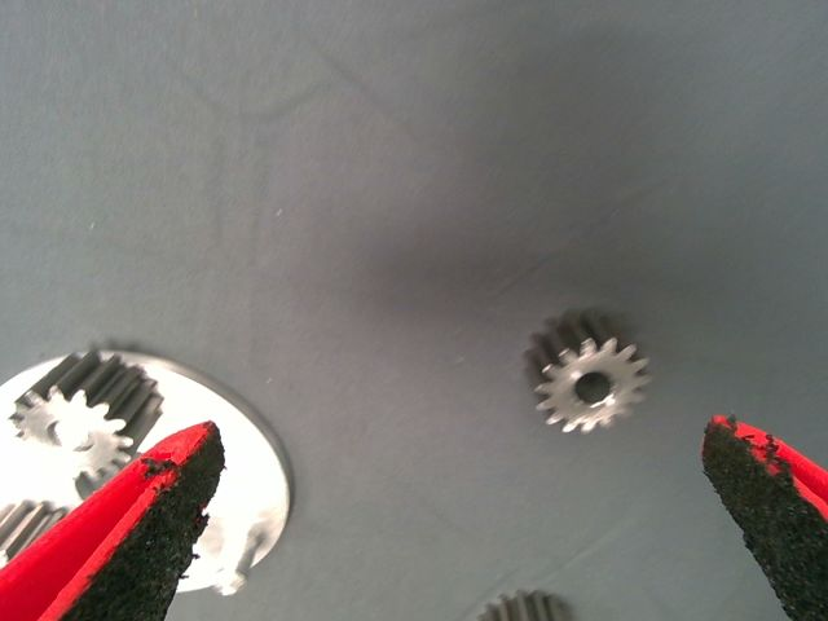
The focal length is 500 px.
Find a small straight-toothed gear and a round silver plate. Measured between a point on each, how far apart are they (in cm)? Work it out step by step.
Small straight-toothed gear: pixel (590, 378), depth: about 19.9 cm
Round silver plate: pixel (249, 507), depth: about 22.7 cm
Difference across the image: about 16.0 cm
Depth difference = 22.7 - 19.9 = 2.8 cm
Straight-line distance = sqrt(difference across the image^2 + depth difference^2) = sqrt(16.0^2 + 2.8^2) = 16.2 cm
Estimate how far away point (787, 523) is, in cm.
7.5
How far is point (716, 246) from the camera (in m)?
0.196
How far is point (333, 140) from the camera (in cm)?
17.4
